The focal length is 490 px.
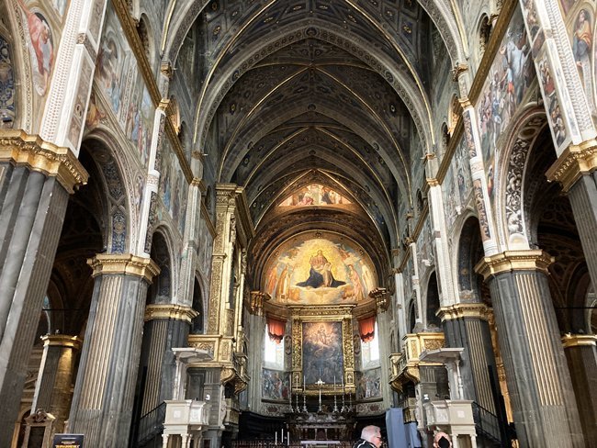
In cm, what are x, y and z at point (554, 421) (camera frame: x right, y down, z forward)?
(506, 391, 962)

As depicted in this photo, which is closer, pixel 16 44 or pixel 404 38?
pixel 16 44

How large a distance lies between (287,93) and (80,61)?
17.6m

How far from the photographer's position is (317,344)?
37.1 m

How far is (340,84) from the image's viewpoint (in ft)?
80.2

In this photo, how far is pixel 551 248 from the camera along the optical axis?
701 inches

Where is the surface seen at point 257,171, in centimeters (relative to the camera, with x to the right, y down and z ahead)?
(-247, -319, 2942)

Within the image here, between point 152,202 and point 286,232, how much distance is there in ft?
84.3

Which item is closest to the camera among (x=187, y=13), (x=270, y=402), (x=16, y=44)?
(x=16, y=44)

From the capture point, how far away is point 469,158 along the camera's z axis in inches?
530

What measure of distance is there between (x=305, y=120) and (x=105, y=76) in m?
18.4

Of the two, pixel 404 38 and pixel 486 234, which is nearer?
pixel 486 234

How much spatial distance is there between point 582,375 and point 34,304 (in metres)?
17.6

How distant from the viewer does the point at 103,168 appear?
1151cm

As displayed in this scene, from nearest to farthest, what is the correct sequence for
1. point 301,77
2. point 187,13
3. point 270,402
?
point 187,13 < point 301,77 < point 270,402

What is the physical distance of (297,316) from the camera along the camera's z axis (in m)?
37.9

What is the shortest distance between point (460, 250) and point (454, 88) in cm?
531

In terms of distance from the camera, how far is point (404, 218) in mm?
25766

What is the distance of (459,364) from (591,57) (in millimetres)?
9691

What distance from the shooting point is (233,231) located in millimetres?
23516

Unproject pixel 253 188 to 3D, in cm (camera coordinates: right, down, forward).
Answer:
(-275, -214, 2945)

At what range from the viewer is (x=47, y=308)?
18812 mm

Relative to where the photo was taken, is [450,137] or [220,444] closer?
[450,137]
